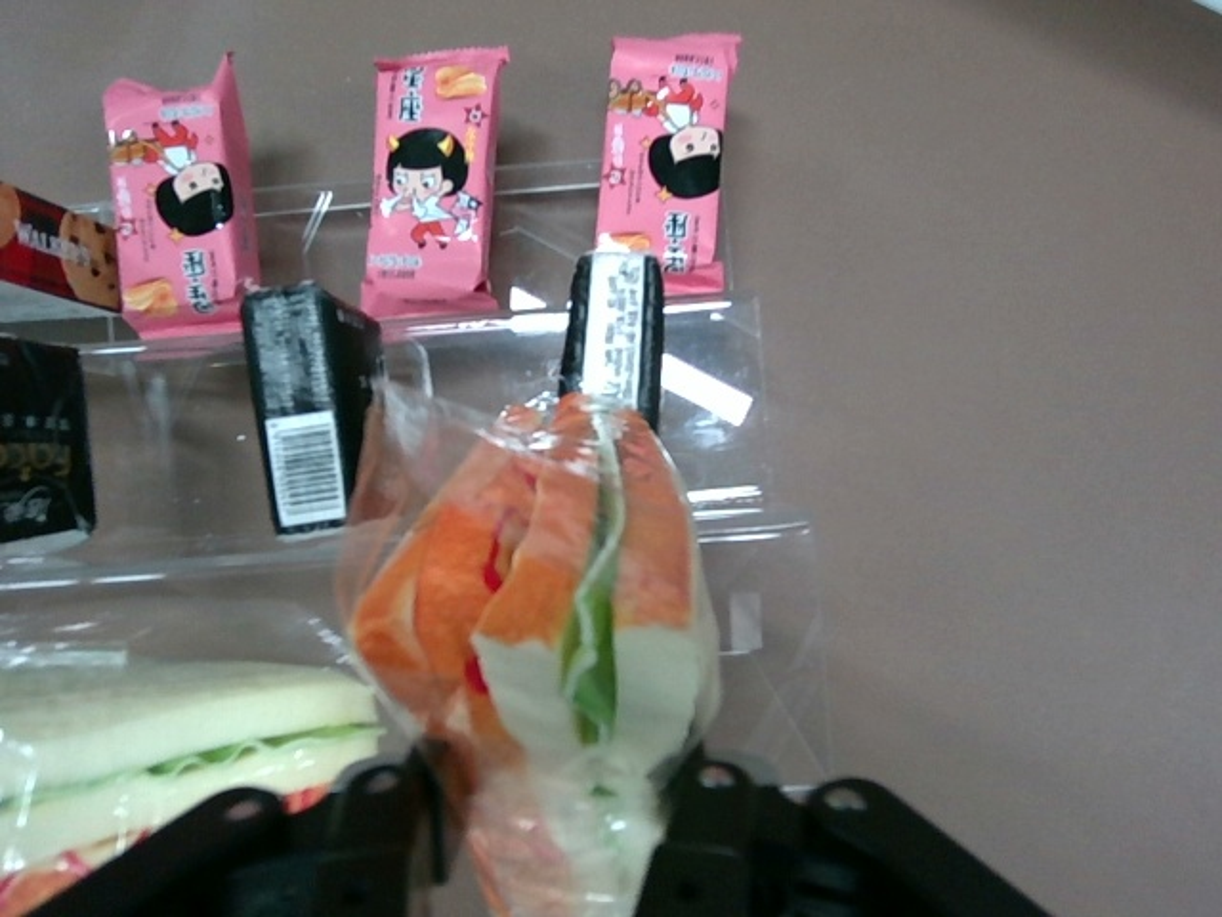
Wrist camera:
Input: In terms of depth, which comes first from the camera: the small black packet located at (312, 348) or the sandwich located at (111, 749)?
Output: the sandwich
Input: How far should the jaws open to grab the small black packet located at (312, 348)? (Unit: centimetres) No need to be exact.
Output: 3 centimetres
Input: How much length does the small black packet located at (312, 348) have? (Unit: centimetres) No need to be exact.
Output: 7 centimetres
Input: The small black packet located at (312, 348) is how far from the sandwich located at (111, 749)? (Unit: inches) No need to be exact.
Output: 4 inches
